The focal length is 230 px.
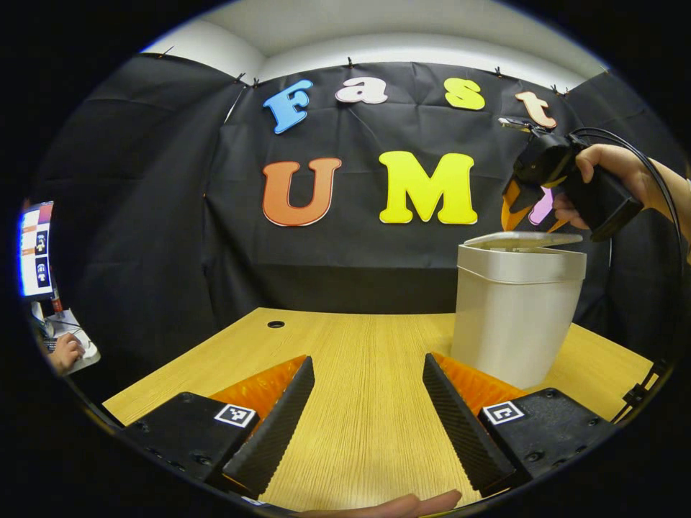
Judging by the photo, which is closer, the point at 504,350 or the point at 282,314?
the point at 504,350

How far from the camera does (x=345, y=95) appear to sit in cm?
72.9

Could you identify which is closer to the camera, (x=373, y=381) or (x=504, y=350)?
(x=504, y=350)

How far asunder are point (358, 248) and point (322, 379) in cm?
47.6

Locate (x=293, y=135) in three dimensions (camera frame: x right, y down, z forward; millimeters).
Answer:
(-218, -544, 765)

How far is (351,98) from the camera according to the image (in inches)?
28.65

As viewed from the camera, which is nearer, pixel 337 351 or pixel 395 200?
pixel 337 351

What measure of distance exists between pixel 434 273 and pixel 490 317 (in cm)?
44.5

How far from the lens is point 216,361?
1.280 ft

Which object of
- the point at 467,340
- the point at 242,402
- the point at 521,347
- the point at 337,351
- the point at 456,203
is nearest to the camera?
the point at 242,402

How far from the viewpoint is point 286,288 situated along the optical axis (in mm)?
780

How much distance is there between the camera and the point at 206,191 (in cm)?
77.4

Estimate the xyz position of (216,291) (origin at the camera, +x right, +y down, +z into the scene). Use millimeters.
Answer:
(-512, 138, 798)

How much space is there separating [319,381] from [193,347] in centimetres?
65.4

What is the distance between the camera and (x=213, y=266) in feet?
2.59

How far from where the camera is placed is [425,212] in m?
0.70

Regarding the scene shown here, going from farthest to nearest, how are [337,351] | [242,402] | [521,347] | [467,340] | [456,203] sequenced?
[456,203]
[337,351]
[467,340]
[521,347]
[242,402]

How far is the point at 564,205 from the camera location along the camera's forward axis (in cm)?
22.1

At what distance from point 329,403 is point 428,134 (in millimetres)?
935

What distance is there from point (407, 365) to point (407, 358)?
0.089ft

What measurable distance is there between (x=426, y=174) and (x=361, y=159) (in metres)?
0.23

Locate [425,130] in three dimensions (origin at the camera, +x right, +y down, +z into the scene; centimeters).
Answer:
(27.7, -54.5, 69.1)

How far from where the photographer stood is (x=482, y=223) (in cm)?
66.5
